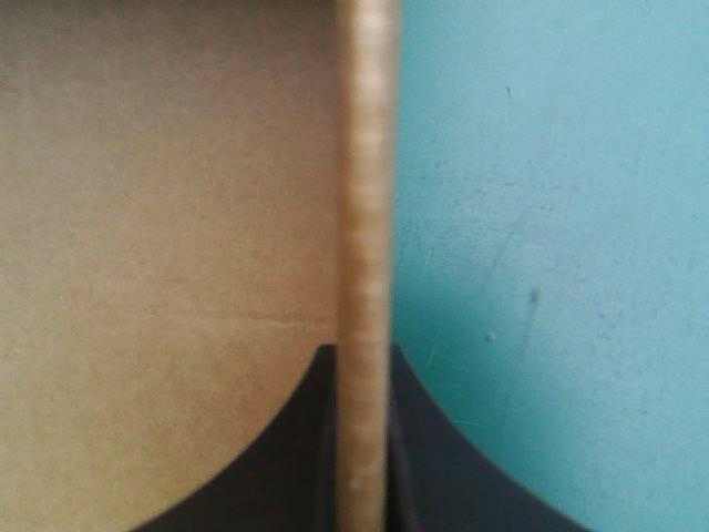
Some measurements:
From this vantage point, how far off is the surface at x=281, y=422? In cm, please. 8.7
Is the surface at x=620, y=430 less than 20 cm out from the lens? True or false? false
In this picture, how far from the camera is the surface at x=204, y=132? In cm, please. 15.4
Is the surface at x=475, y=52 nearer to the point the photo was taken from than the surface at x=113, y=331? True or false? false
